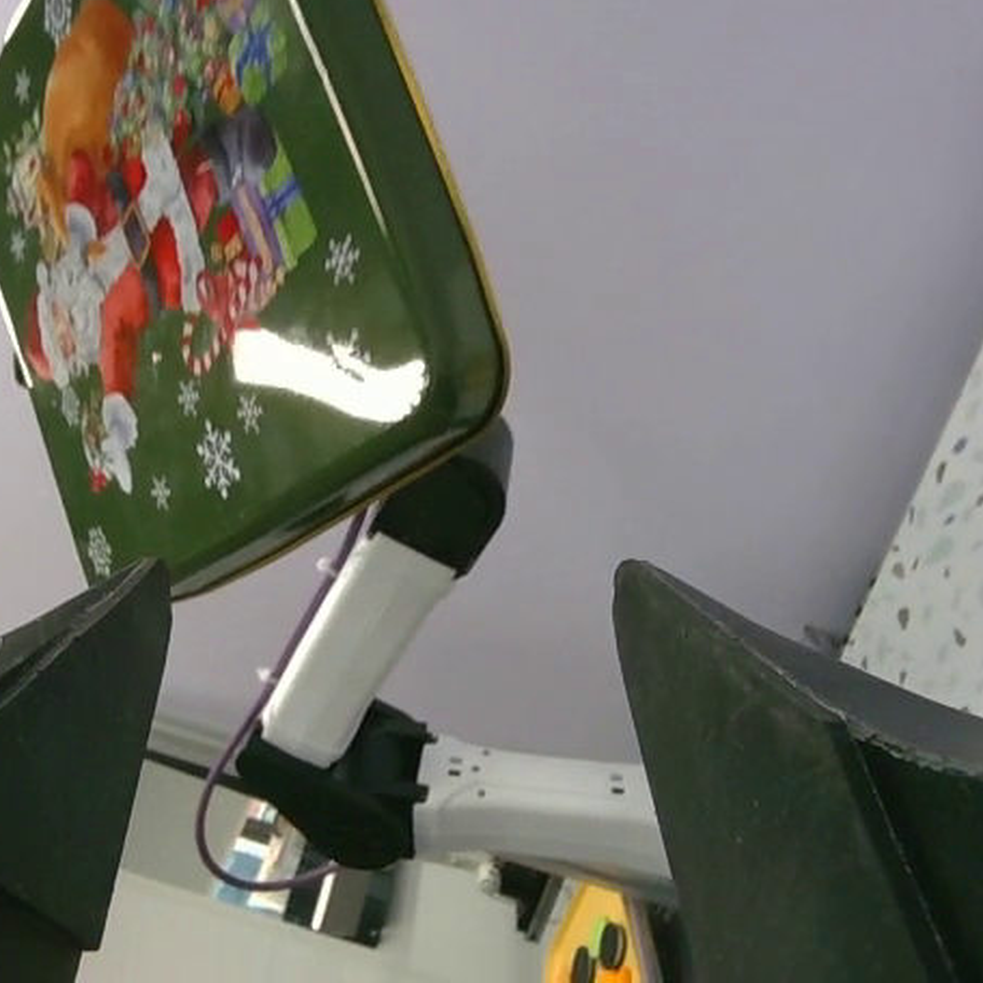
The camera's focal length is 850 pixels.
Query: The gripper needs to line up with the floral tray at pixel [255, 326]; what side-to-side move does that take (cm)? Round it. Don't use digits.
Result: Left by three centimetres.
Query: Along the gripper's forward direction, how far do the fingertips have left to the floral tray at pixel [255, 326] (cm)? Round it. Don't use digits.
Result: Six centimetres.
